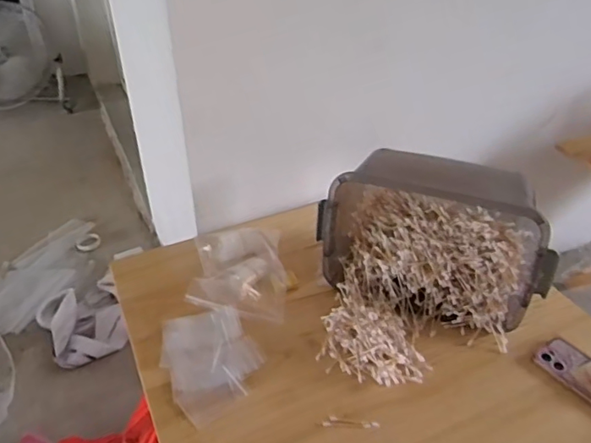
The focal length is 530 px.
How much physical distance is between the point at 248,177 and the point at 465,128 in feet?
4.137

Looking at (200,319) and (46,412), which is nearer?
(200,319)

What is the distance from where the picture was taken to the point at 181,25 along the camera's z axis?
0.968m

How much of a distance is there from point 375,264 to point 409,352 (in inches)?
7.68

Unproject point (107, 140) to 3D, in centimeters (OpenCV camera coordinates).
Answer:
(-93.2, -40.0, 265.1)

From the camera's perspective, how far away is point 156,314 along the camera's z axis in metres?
1.020

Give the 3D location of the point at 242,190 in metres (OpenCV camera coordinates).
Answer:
(-0.119, -0.069, 1.196)

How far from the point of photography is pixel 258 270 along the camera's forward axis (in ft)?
3.449

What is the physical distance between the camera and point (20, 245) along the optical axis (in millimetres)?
2353

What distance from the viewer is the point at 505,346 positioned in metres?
0.939

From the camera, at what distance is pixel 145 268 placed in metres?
1.100

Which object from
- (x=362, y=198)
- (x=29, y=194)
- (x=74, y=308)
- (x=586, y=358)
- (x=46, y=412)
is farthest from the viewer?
(x=29, y=194)

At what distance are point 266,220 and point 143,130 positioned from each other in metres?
0.764

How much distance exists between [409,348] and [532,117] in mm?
1483

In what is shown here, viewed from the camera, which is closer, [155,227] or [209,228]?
[209,228]

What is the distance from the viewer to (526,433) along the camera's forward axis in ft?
2.671

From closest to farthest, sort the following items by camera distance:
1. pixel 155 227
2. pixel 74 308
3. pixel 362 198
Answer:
pixel 362 198 → pixel 74 308 → pixel 155 227

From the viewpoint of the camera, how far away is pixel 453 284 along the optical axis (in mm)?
994

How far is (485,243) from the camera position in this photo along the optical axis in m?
1.002

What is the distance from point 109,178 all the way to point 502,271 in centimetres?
198.3

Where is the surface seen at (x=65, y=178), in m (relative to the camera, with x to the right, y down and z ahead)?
(-1.081, -0.200, 2.507)

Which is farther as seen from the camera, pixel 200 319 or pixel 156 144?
pixel 156 144

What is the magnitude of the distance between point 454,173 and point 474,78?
1211 millimetres
